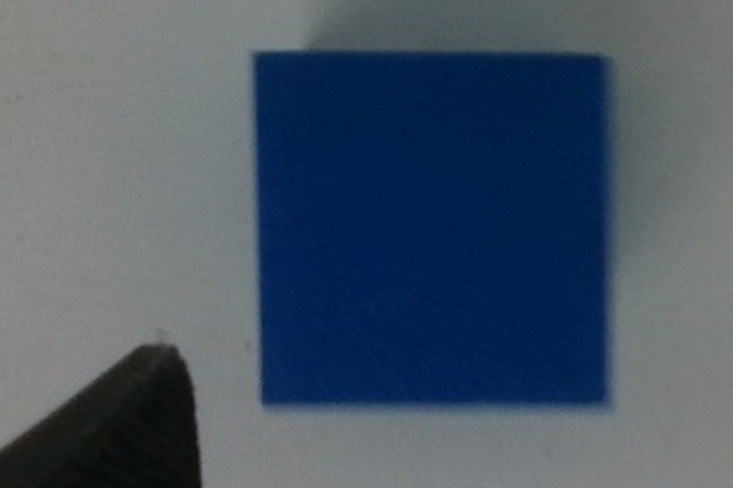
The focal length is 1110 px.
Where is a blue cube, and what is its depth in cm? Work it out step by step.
Pixel: (430, 150)
Endpoints: (258, 228), (606, 228)
Size in pixels = 606 - 258 = 348 px
Physical size ≈ 4.8 cm
Depth = focal length * physical size / size in pixels = 1110 * 4.8 / 348 = 15.3 cm
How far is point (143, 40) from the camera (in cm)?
20.6
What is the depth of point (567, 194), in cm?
15.1
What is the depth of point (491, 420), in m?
0.212
